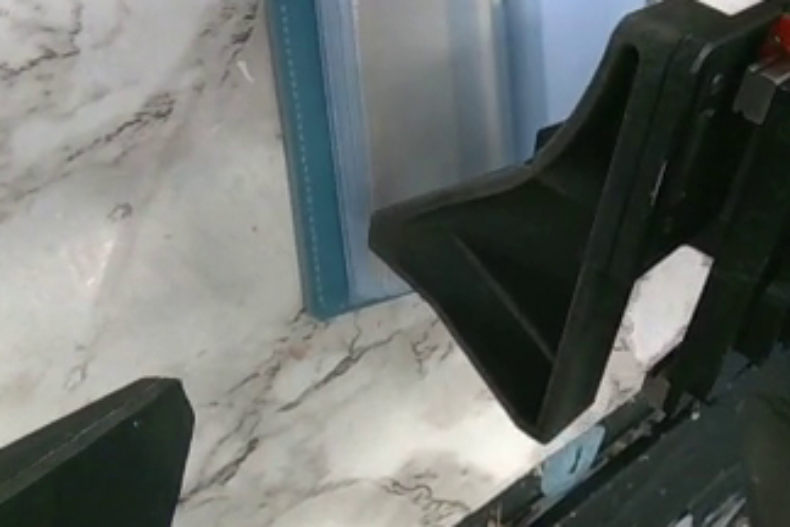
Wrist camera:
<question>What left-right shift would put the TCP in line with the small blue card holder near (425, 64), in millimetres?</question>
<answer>left by 14 mm</answer>
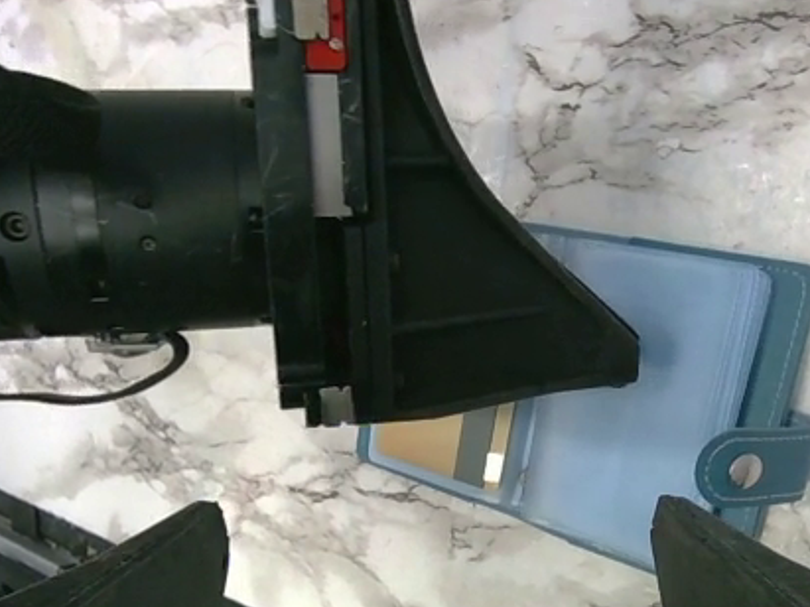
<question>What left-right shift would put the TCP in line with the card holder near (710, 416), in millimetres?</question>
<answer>right by 79 mm</answer>
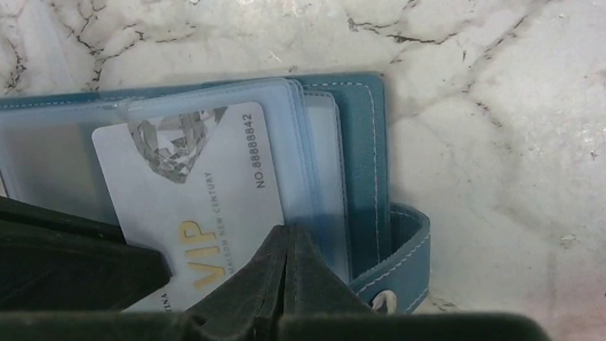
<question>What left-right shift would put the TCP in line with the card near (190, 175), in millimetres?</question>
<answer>left by 32 mm</answer>
